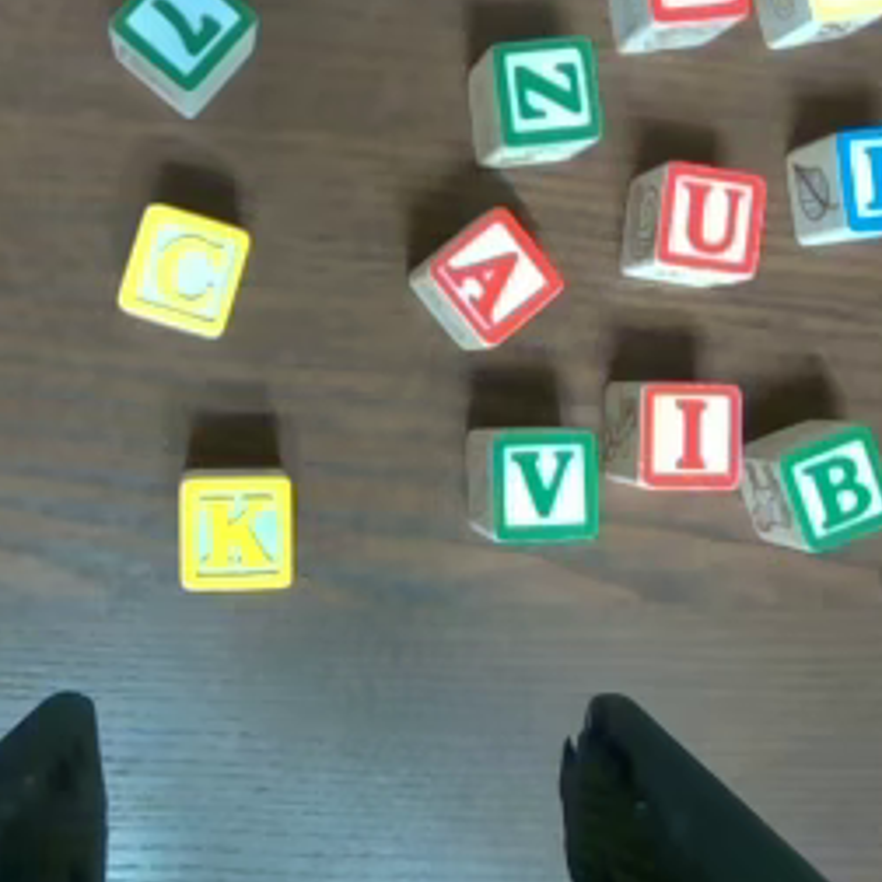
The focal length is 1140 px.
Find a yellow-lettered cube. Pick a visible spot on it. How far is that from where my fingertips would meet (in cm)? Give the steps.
Where the fingertips would meet: at (314, 762), depth ≈ 9.5 cm
Yellow-lettered cube: at (190, 250), depth ≈ 30.8 cm
Ahead = object depth - fingertip depth = 30.8 - 9.5 = 21.3 cm
Right of the fingertips ≈ -3.6 cm
Down from the fingertips ≈ -6.3 cm
Straight-line distance = √(ahead² + right² + down²) = √(21.3² + (-3.6)² + (-6.3)²) = 22.5 cm
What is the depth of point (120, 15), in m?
0.31
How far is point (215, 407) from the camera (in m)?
0.34
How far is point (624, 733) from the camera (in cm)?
8.4
